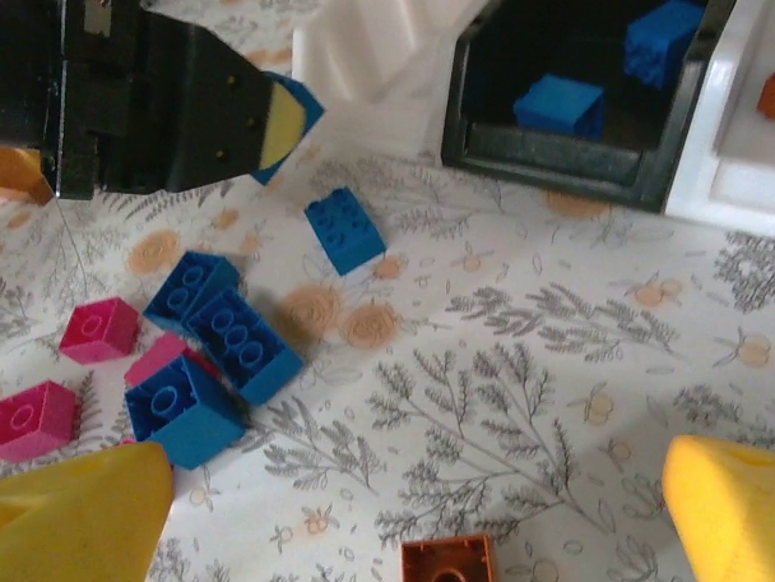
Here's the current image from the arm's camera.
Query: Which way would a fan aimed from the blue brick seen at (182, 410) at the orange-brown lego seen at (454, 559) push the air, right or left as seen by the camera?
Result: Right.
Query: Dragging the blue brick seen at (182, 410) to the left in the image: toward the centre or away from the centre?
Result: Away from the centre.
